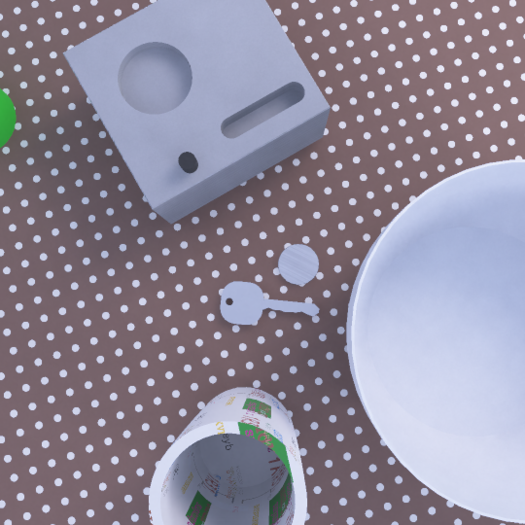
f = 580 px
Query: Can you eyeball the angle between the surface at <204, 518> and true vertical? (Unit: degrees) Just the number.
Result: 1
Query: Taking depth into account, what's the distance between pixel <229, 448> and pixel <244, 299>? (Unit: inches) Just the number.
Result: 3.0
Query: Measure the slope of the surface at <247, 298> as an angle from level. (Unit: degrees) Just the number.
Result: 0
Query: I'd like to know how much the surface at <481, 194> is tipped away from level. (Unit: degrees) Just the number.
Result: 75
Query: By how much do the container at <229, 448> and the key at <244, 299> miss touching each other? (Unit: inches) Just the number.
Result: 1.3
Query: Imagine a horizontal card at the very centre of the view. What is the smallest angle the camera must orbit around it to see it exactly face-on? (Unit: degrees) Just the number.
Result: 5
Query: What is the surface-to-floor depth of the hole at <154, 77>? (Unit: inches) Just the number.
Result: 0.3
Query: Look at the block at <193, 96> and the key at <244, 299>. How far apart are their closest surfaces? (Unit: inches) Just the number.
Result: 1.7
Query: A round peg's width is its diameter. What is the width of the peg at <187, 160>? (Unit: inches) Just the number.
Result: 0.3
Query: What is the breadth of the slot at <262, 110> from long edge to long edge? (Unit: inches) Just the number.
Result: 0.4
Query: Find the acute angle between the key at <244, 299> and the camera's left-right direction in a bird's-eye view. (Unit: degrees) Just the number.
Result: 6
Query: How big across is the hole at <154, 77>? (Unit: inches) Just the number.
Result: 1.4
